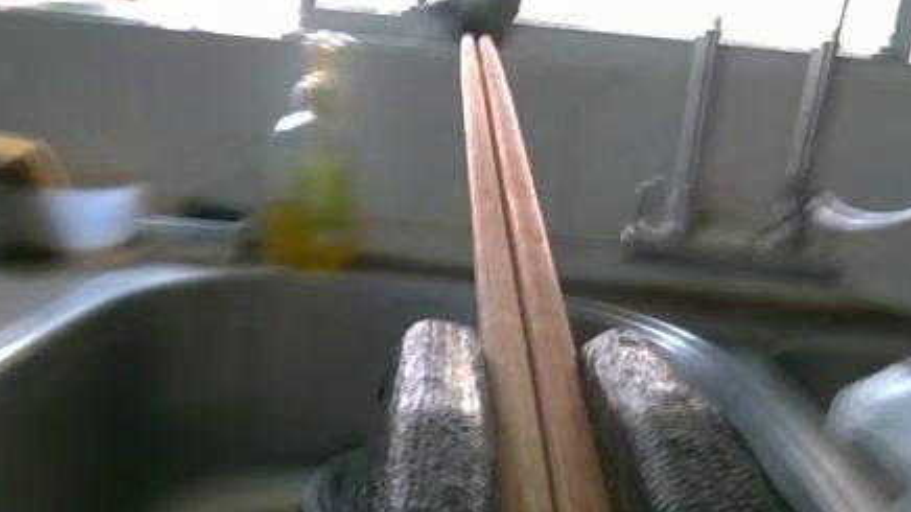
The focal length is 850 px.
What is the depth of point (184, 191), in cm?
78.4
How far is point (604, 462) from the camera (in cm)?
8.3
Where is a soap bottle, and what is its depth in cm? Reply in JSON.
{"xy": [310, 233], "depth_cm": 71.0}
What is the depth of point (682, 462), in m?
0.070
